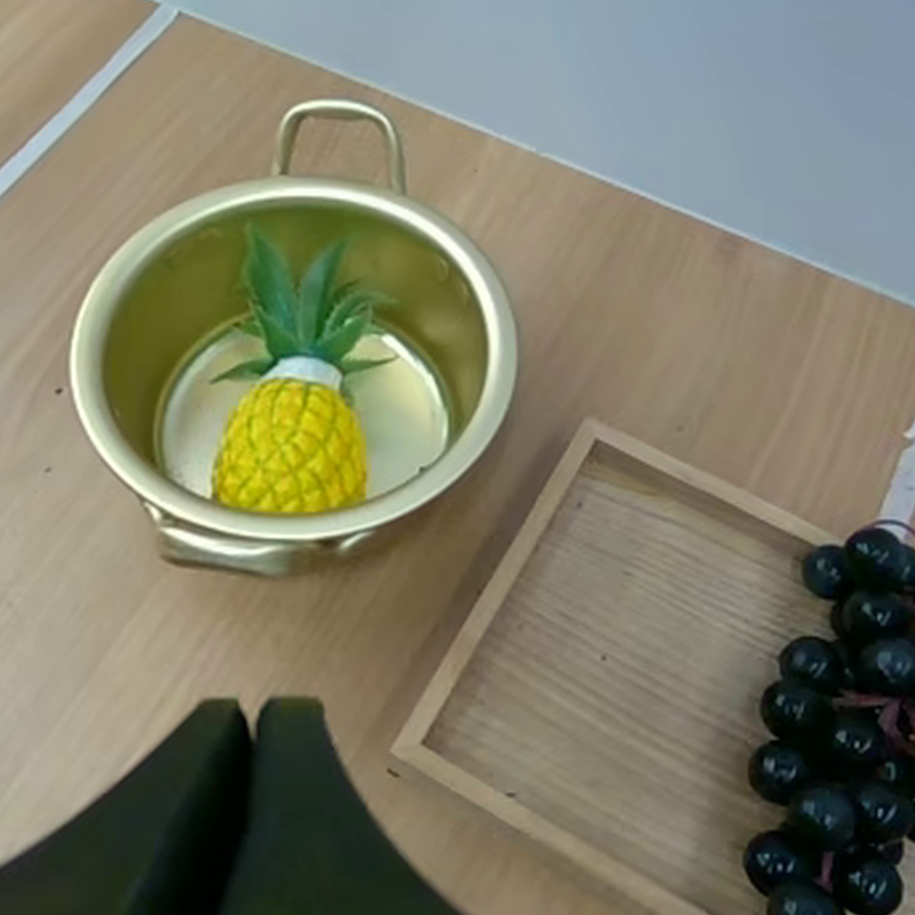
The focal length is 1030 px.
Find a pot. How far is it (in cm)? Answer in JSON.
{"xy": [163, 308], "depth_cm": 42.8}
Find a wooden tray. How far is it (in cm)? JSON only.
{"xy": [587, 712], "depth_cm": 37.9}
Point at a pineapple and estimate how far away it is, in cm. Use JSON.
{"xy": [293, 452], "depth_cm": 37.7}
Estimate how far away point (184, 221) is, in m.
0.417
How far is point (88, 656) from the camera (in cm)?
39.9
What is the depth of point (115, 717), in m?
0.388
